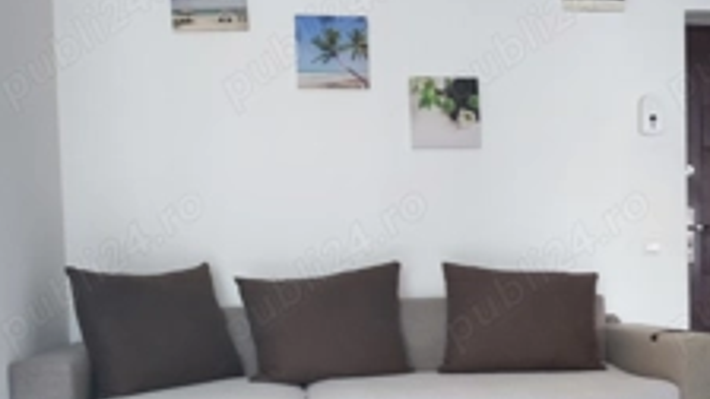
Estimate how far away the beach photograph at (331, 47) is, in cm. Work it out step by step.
Edges: (295, 51), (369, 51)
Physical span ≈ 31.5 cm
Span in the image = 369 - 295 = 74 px
Focal length ≈ 920 px
Distance from the camera = focal length × physical span / span in the image = 920 × 31.5 / 74 = 391.6 cm
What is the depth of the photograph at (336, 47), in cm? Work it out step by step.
Edges: (295, 51), (369, 51)
Physical span ≈ 31.5 cm
Span in the image = 369 - 295 = 74 px
Distance from the camera = focal length × physical span / span in the image = 920 × 31.5 / 74 = 391.6 cm
